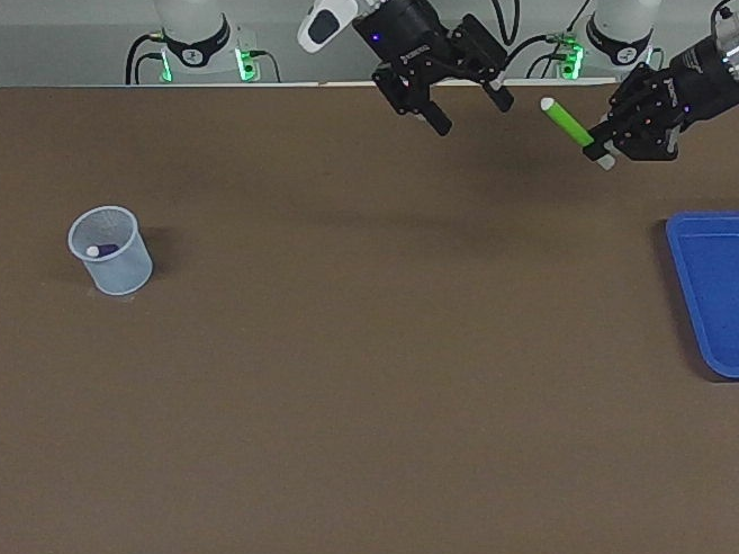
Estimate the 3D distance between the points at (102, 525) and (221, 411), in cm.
18.0
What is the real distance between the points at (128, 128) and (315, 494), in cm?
69.3
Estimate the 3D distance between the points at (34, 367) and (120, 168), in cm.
34.4
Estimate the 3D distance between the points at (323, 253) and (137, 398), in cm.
31.8
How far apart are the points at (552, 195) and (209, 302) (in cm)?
55.0
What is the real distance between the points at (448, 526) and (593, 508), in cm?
17.7
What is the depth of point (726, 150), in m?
1.16
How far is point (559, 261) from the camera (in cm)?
103.3
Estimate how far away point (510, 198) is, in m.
1.10
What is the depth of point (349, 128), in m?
1.18
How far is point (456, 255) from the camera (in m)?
1.04
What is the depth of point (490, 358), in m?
0.94
